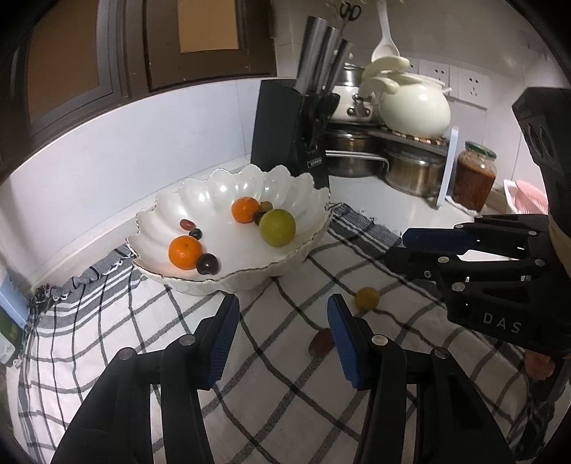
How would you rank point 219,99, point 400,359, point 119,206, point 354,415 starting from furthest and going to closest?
point 219,99 → point 119,206 → point 354,415 → point 400,359

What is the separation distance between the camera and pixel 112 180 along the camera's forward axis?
0.293 metres

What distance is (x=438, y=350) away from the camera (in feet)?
0.203

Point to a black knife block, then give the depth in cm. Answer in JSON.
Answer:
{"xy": [289, 129], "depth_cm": 32.5}

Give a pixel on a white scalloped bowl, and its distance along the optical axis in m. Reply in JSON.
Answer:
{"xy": [171, 207], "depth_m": 0.336}

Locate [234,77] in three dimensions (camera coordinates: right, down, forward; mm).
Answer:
(-120, -407, 418)

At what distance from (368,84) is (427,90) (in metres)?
0.113

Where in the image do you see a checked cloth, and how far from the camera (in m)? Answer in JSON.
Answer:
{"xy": [107, 339], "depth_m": 0.189}

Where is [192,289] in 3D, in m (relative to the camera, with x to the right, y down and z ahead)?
(-0.087, 0.045, 0.196)

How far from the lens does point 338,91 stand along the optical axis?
38.2 cm

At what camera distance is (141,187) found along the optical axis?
34.2 centimetres

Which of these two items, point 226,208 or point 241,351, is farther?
point 226,208

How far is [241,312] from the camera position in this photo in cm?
22.7

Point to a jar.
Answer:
(474, 177)

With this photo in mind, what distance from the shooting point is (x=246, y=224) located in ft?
1.128

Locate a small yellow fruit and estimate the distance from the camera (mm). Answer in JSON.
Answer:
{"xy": [367, 297], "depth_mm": 208}

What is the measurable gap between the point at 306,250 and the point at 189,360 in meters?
0.167

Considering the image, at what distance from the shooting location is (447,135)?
33.2 centimetres

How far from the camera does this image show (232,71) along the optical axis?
0.405 metres

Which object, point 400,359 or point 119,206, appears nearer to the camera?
point 400,359

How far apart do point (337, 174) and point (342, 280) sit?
0.321 m

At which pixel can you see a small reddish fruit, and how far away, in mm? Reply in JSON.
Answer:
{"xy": [321, 342], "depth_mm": 181}

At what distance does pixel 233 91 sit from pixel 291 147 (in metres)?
0.207
